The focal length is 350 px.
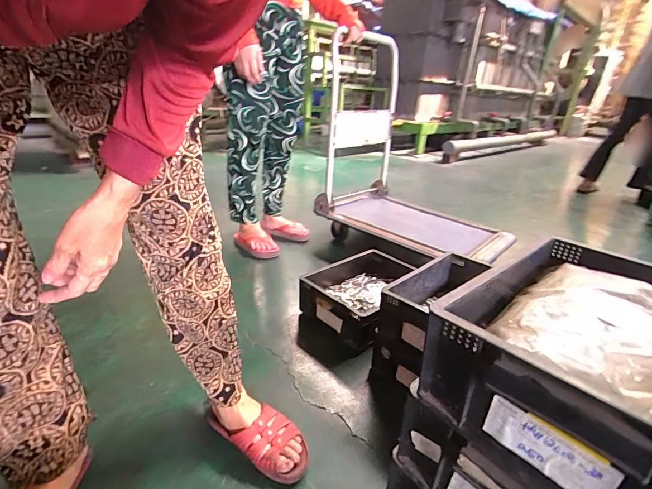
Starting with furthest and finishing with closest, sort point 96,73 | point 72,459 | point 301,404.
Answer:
point 301,404
point 72,459
point 96,73

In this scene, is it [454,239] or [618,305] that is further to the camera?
[454,239]

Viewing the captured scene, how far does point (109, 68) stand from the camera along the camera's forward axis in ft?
1.49

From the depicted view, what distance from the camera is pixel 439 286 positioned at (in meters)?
0.98

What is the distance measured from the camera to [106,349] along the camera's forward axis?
0.88m

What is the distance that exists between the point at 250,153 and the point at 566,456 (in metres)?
1.22

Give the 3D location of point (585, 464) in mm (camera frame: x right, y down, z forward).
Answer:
(196, 166, 267)

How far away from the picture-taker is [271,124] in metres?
1.36

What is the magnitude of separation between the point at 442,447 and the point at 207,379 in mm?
421

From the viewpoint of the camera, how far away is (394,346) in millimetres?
800

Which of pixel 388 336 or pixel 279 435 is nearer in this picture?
pixel 279 435

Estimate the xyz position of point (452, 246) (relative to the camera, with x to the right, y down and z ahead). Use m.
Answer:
(0.508, 0.008, 1.412)

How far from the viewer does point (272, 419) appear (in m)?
0.67

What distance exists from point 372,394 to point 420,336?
195mm

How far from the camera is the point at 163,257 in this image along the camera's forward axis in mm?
553

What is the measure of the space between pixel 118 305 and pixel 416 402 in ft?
3.13

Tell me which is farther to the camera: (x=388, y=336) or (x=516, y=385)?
(x=388, y=336)

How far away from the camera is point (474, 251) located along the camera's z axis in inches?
53.46

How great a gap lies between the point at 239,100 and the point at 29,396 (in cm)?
100.8

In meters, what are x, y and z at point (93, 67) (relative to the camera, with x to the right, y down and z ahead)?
(-0.300, -0.229, 0.455)

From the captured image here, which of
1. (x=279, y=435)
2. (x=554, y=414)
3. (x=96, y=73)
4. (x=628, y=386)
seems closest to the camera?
(x=554, y=414)

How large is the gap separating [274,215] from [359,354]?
2.746ft

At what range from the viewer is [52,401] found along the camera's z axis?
49.4cm
